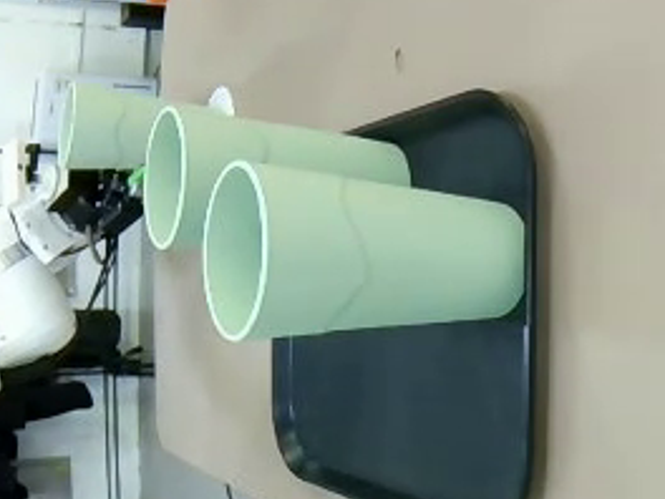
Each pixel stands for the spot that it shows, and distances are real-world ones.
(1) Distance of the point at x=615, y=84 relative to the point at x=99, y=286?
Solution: Around 4.035 m.
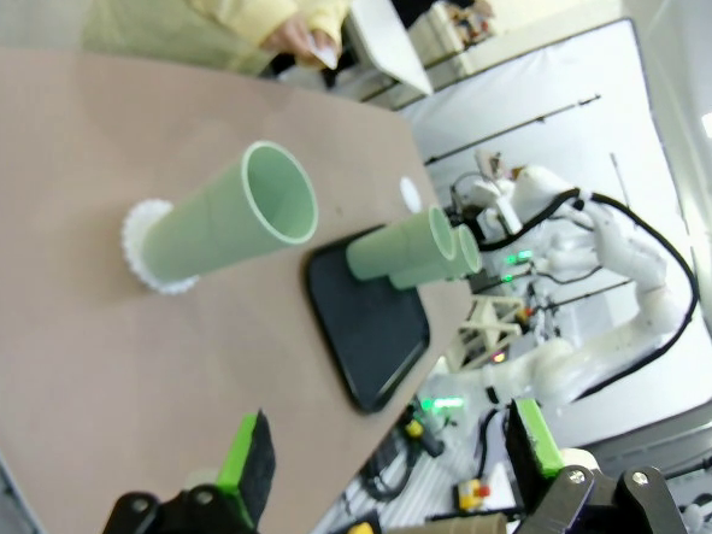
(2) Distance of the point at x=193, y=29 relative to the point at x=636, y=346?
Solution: Around 1.162 m.
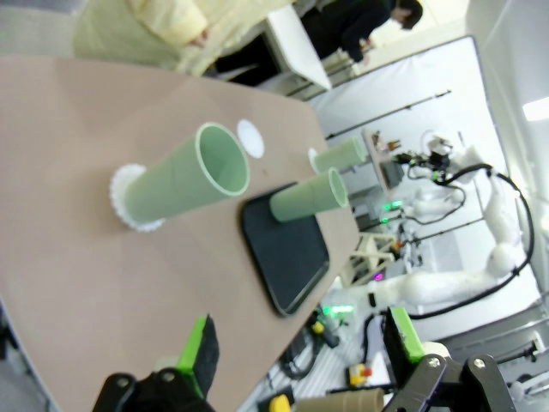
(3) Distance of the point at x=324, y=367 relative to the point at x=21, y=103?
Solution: Around 1.099 m.
